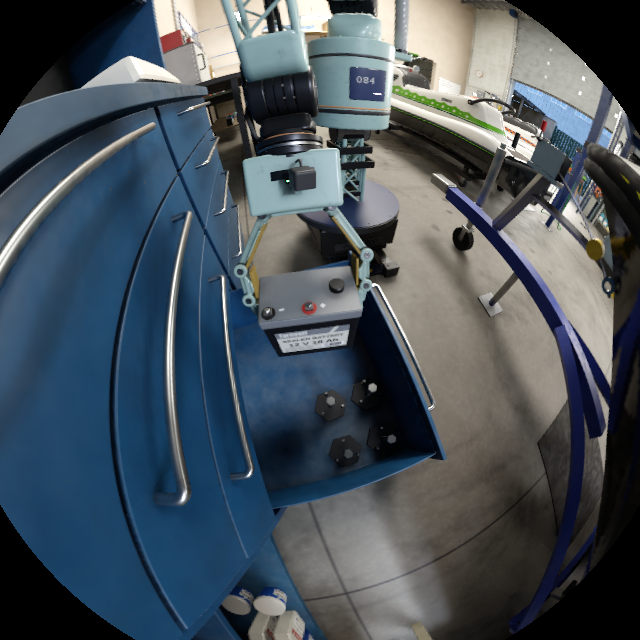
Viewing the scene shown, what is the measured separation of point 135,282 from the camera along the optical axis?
0.170m

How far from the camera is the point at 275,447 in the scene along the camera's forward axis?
0.574 metres

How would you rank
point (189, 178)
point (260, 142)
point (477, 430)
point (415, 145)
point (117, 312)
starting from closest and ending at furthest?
point (117, 312), point (260, 142), point (189, 178), point (477, 430), point (415, 145)

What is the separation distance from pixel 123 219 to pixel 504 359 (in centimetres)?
124.5

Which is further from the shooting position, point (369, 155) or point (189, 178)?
point (369, 155)

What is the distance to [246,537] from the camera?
18.3 centimetres

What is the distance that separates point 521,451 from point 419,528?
1.783ft

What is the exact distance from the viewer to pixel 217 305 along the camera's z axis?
438mm

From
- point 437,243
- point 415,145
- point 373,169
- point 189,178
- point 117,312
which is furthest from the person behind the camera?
point 415,145

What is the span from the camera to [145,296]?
0.185 meters

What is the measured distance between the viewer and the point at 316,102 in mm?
180

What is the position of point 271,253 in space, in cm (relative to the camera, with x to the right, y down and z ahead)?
(-25.0, -34.3, 109.6)

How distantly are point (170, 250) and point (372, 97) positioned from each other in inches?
28.03

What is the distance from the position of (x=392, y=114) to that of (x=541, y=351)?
2.729 metres

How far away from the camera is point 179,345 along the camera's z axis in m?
0.240

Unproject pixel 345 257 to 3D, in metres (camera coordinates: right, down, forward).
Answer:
(0.126, -0.308, 1.062)

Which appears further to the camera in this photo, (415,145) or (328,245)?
(415,145)

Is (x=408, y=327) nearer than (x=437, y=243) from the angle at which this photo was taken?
Yes

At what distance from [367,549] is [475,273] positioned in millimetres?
1366

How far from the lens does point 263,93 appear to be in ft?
0.525

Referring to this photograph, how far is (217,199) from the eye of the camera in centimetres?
61.5

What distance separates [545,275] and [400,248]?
4.083ft

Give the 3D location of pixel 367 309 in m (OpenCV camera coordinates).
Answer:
(0.132, -0.029, 0.610)
